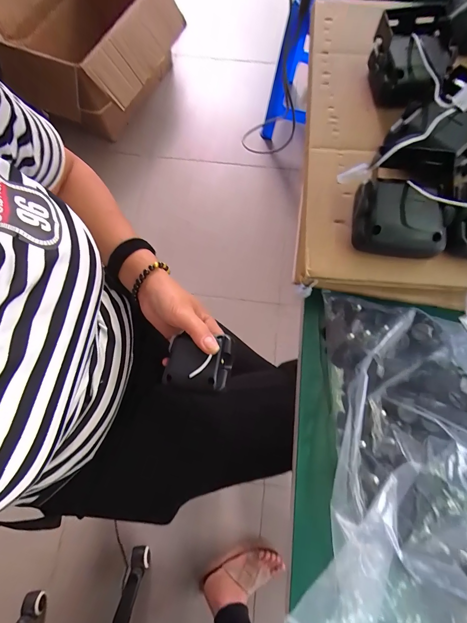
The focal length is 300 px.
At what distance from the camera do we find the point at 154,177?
5.444ft

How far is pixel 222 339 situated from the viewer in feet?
1.048

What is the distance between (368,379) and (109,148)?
186.6cm

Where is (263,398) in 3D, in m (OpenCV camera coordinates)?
(0.040, 0.118, 0.403)

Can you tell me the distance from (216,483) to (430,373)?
317 mm

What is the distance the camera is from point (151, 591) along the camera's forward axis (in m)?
0.840

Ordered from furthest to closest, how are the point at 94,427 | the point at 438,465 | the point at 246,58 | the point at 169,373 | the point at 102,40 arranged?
1. the point at 246,58
2. the point at 102,40
3. the point at 94,427
4. the point at 169,373
5. the point at 438,465

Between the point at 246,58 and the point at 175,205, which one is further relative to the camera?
the point at 175,205

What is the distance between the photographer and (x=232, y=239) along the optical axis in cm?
176.2

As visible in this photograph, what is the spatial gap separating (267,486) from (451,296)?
0.845m

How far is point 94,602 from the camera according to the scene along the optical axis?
848mm

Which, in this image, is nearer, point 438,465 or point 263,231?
point 438,465

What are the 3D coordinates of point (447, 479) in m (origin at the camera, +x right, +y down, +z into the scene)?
(0.148, 0.117, 0.205)

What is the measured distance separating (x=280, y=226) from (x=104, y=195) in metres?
1.239

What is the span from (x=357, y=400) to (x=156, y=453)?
32.2cm

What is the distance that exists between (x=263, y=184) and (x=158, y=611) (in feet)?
5.131

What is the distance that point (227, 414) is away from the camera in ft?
1.415

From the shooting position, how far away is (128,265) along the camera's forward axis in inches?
14.62

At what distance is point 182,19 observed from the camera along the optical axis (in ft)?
4.909

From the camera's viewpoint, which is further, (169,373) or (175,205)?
(175,205)

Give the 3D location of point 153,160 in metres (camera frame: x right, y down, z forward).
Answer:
(-0.426, -0.803, 1.574)

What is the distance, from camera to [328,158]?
294 mm

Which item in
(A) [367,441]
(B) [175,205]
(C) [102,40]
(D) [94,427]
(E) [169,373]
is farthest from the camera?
(B) [175,205]
